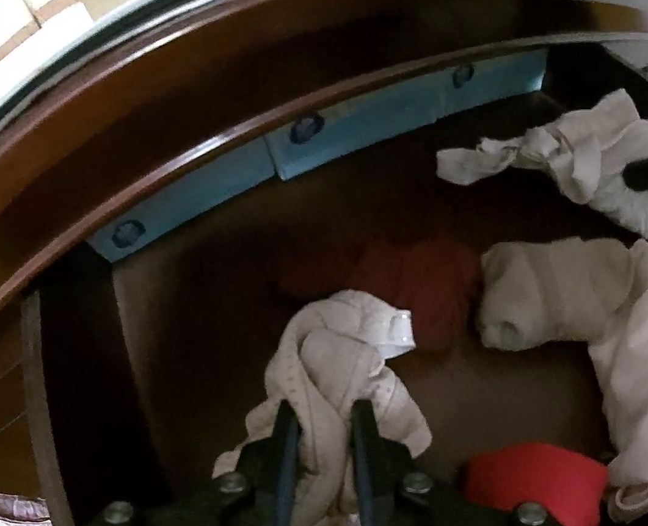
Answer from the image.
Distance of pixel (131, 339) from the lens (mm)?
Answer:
Estimated at 199 millimeters.
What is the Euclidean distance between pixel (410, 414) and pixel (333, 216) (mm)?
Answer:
About 129 millimeters.
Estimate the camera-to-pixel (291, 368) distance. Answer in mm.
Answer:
It's about 115 millimeters away.
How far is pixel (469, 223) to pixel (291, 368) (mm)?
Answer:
Straight line: 138 millimeters.
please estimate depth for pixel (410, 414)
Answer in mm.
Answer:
It's roughly 114 millimeters from the lens.
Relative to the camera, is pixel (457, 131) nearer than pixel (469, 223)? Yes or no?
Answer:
no
